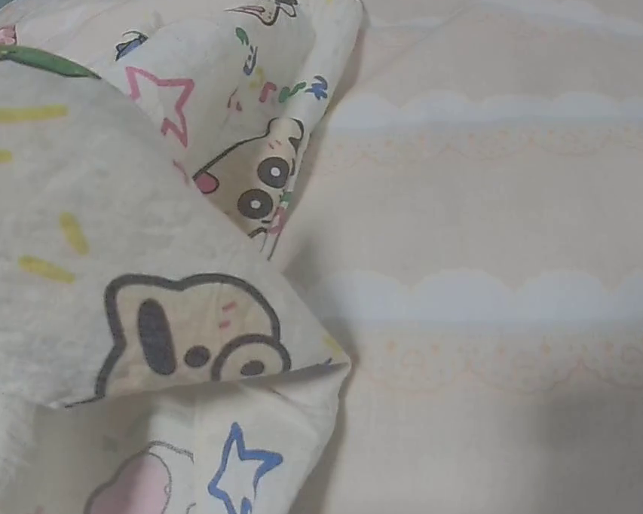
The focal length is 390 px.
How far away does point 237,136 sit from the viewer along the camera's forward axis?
0.420 ft

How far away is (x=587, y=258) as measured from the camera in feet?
0.335

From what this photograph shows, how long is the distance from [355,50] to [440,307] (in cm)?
12.5

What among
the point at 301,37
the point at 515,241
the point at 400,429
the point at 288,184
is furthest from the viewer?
the point at 301,37

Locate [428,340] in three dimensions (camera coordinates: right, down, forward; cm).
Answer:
(2.7, 2.0, 9.8)

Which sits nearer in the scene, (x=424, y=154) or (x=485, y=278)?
(x=485, y=278)

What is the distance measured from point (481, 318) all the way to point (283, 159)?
0.079m

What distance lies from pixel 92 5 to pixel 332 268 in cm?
46.6

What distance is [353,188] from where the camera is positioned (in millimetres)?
130

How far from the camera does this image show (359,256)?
0.116 m

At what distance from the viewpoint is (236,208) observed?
0.401 feet

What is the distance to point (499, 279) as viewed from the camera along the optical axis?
10.3 centimetres

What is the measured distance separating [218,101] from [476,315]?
95 mm

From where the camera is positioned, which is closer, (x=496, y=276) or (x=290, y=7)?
(x=496, y=276)

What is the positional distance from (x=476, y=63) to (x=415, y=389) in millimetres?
132

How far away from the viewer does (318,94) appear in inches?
5.71

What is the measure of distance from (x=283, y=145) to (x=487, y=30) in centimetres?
11.3

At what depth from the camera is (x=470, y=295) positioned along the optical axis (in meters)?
0.102

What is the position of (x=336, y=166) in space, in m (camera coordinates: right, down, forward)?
(0.006, -0.031, 0.137)

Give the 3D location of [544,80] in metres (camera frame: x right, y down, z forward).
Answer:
(0.088, -0.070, 0.144)

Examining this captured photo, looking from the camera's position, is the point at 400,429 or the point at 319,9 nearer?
the point at 400,429

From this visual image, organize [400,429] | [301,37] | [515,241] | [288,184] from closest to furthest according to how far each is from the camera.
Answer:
1. [400,429]
2. [515,241]
3. [288,184]
4. [301,37]

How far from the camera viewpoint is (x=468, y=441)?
0.081 meters
